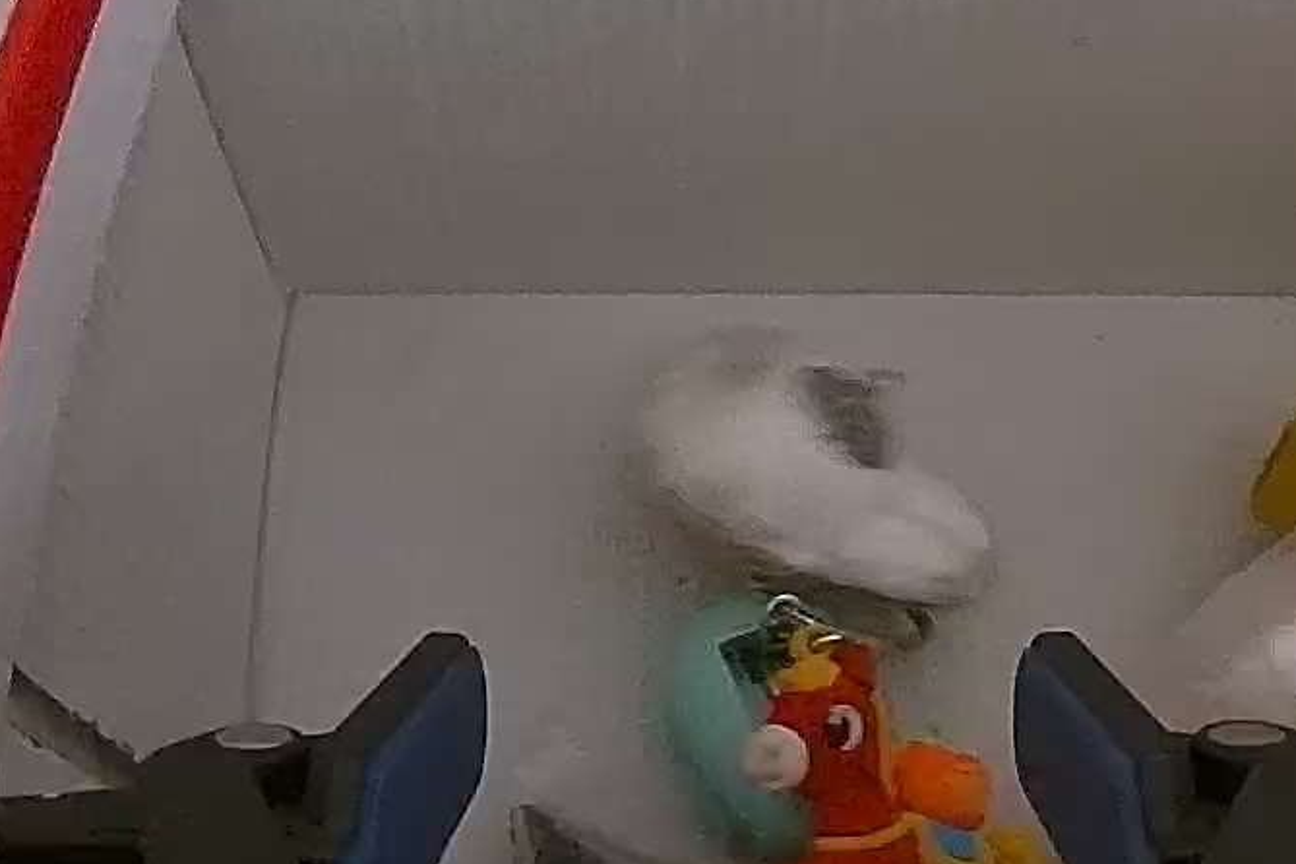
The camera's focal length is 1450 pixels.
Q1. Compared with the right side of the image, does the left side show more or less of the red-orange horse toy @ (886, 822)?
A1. less

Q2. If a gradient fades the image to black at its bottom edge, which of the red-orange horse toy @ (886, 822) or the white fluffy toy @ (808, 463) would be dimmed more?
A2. the red-orange horse toy

